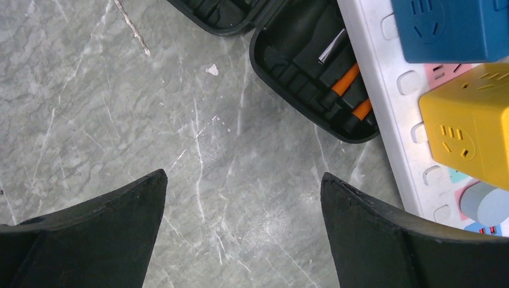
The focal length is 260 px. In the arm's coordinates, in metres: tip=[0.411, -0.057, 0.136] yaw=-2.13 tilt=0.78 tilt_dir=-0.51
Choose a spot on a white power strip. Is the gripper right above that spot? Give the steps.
White power strip: pixel (431, 185)
Going straight down, the gripper lands at: (254, 149)
Error right in the picture ~ 0.151 m
Error up in the picture ~ -0.022 m
Picture right, in the arm's axes = (cos(yaw), sin(yaw)) = (cos(-2.13), sin(-2.13)) = (-0.531, -0.848)
Picture up, in the arm's axes = (-sin(yaw), cos(yaw)) = (0.848, -0.531)
Move = error right * picture right + error up * picture up = 0.151 * (-0.531, -0.848) + (-0.022) * (0.848, -0.531) = (-0.099, -0.116) m
Target = tip + move = (0.411, -0.057) + (-0.099, -0.116) = (0.312, -0.173) m
Distance to move = sqrt((-0.099)**2 + (-0.116)**2) = 0.153 m
Lined up (within 0.02 m)? 0.153 >= 0.02, so no
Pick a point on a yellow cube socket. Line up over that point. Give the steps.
Yellow cube socket: pixel (465, 106)
Going straight down, the gripper lands at: (254, 149)
Error right in the picture ~ 0.132 m
Error up in the picture ~ 0.041 m
Picture right, in the arm's axes = (cos(yaw), sin(yaw)) = (cos(-2.13), sin(-2.13)) = (-0.531, -0.848)
Picture up, in the arm's axes = (-sin(yaw), cos(yaw)) = (0.848, -0.531)
Move = error right * picture right + error up * picture up = 0.132 * (-0.531, -0.848) + 0.041 * (0.848, -0.531) = (-0.035, -0.134) m
Target = tip + move = (0.411, -0.057) + (-0.035, -0.134) = (0.376, -0.191) m
Distance to move = sqrt((-0.035)**2 + (-0.134)**2) = 0.138 m
Lined up before moving (within 0.02 m)? 0.138 >= 0.02, so no
